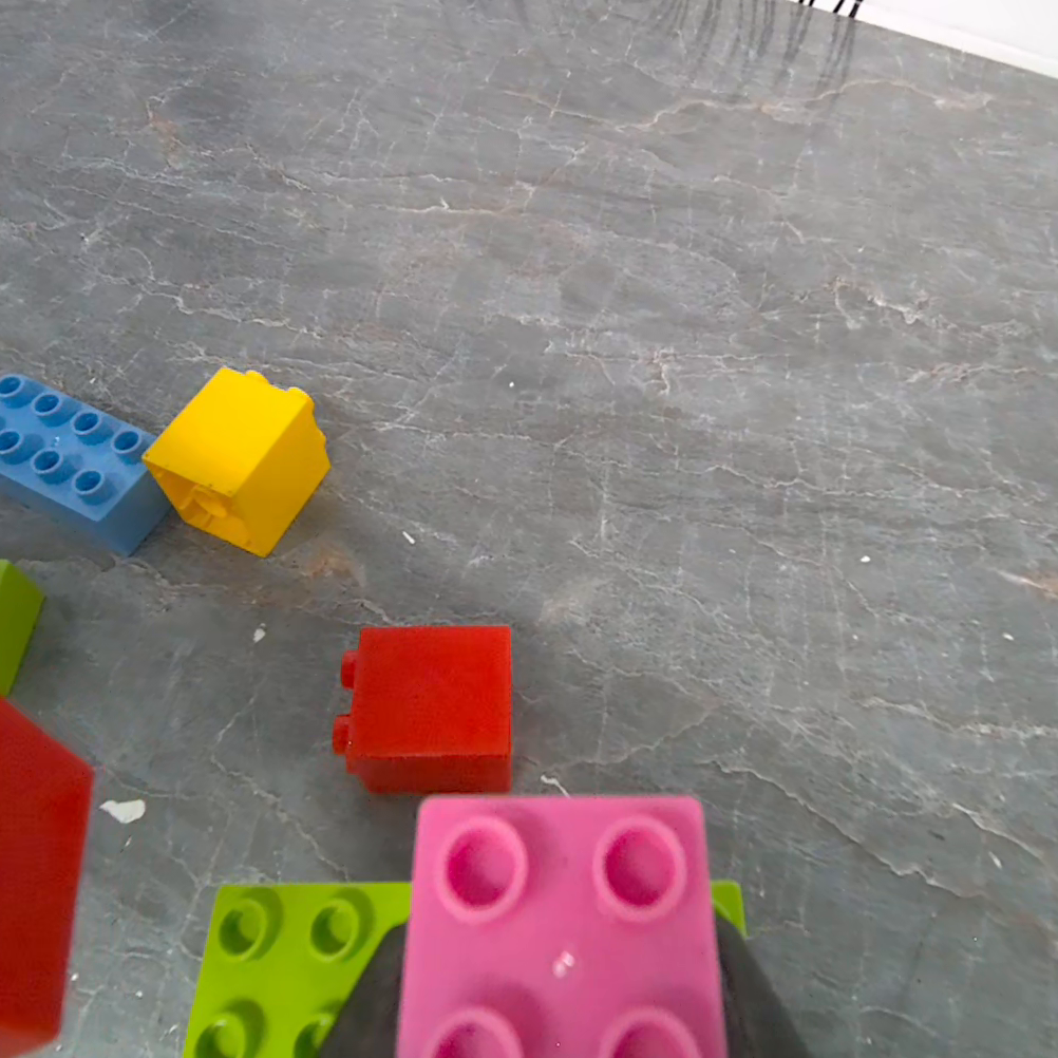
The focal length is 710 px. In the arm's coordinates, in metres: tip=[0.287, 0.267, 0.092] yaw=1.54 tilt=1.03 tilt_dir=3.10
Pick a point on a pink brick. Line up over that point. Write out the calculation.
Pink brick: pixel (563, 1000)
Where the gripper would land: (560, 959)
Error right in the image ≈ 0.000 m
Error up in the image ≈ -0.005 m
Image right, in the arm's axes = (cos(yaw), sin(yaw)) = (cos(1.54), sin(1.54)) = (0.031, 1.000)
Image up, in the arm's axes = (-sin(yaw), cos(yaw)) = (-1.000, 0.031)
Move = error right × image right + error up × image up = 0.000 × (0.031, 1.000) + (-0.005) × (-1.000, 0.031) = (0.005, 0.000) m
Goal = tip + move = (0.287, 0.267) + (0.005, 0.000) = (0.292, 0.267) m
Distance to move = √(0.005² + 0.000²) = 0.005 m
Already lined up (within 0.02 m)? 0.005 < 0.02, so yes
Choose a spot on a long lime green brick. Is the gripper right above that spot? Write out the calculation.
Long lime green brick: pixel (265, 976)
Where the gripper would land: (560, 959)
Error right in the image ≈ -0.053 m
Error up in the image ≈ 0.000 m
Image right, in the arm's axes = (cos(yaw), sin(yaw)) = (cos(1.54), sin(1.54)) = (0.031, 1.000)
Image up, in the arm's axes = (-sin(yaw), cos(yaw)) = (-1.000, 0.031)
Move = error right × image right + error up × image up = -0.053 × (0.031, 1.000) + 0.000 × (-1.000, 0.031) = (-0.002, -0.053) m
Goal = tip + move = (0.287, 0.267) + (-0.002, -0.053) = (0.285, 0.214) m
Distance to move = √((-0.002)² + (-0.053)²) = 0.053 m
Lined up (within 0.02 m)? 0.053 ≥ 0.02, so no
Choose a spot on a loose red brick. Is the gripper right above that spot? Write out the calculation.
Loose red brick: pixel (430, 710)
Where the gripper would land: (560, 959)
Error right in the image ≈ -0.031 m
Error up in the image ≈ 0.054 m
Image right, in the arm's axes = (cos(yaw), sin(yaw)) = (cos(1.54), sin(1.54)) = (0.031, 1.000)
Image up, in the arm's axes = (-sin(yaw), cos(yaw)) = (-1.000, 0.031)
Move = error right × image right + error up × image up = -0.031 × (0.031, 1.000) + 0.054 × (-1.000, 0.031) = (-0.055, -0.029) m
Goal = tip + move = (0.287, 0.267) + (-0.055, -0.029) = (0.232, 0.238) m
Distance to move = √((-0.055)² + (-0.029)²) = 0.062 m
Lined up (within 0.02 m)? 0.062 ≥ 0.02, so no
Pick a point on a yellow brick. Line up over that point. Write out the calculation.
Yellow brick: pixel (237, 460)
Where the gripper would land: (560, 959)
Error right in the image ≈ -0.094 m
Error up in the image ≈ 0.123 m
Image right, in the arm's axes = (cos(yaw), sin(yaw)) = (cos(1.54), sin(1.54)) = (0.031, 1.000)
Image up, in the arm's axes = (-sin(yaw), cos(yaw)) = (-1.000, 0.031)
Move = error right × image right + error up × image up = -0.094 × (0.031, 1.000) + 0.123 × (-1.000, 0.031) = (-0.126, -0.090) m
Goal = tip + move = (0.287, 0.267) + (-0.126, -0.090) = (0.161, 0.177) m
Distance to move = √((-0.126)² + (-0.090)²) = 0.155 m
Already lined up (within 0.02 m)? 0.155 ≥ 0.02, so no
